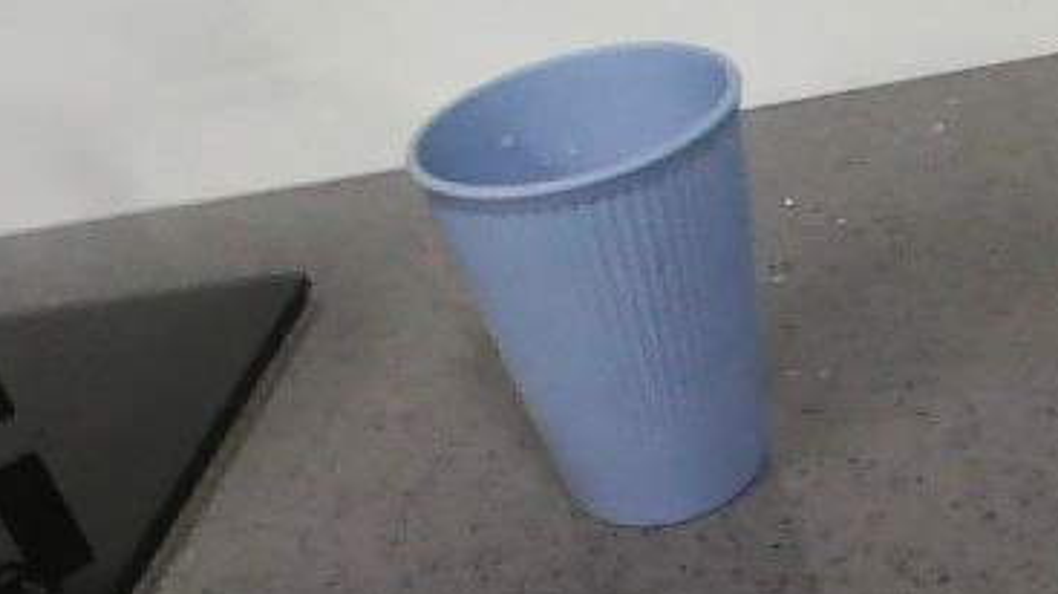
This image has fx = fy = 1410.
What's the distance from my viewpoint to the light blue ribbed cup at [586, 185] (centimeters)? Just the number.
29
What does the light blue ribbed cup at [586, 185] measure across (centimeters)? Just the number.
7
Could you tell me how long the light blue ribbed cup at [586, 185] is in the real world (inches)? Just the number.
5
